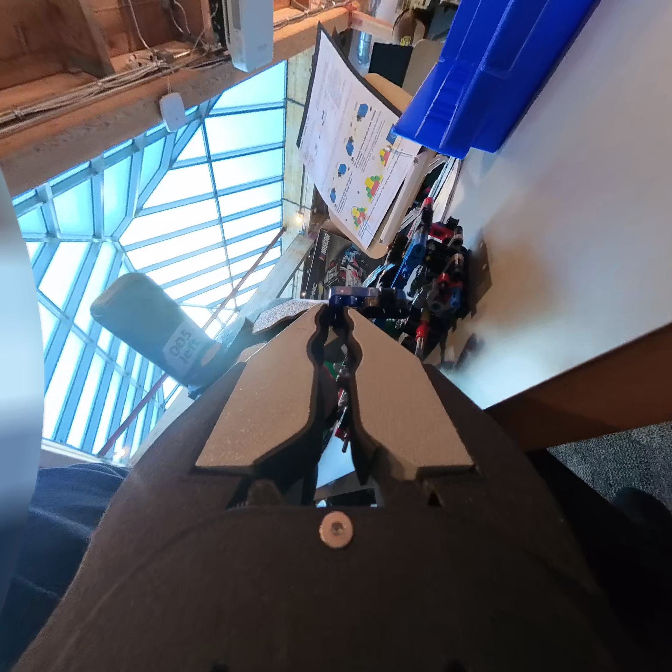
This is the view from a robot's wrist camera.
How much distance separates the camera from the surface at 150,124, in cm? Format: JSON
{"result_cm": 230.0}
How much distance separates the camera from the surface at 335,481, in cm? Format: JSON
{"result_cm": 36.2}
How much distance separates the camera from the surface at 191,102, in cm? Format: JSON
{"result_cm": 259.1}
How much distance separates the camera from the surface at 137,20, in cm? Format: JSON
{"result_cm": 242.7}
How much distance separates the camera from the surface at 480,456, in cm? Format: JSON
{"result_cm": 6.7}
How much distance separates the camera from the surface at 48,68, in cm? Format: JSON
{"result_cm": 203.2}
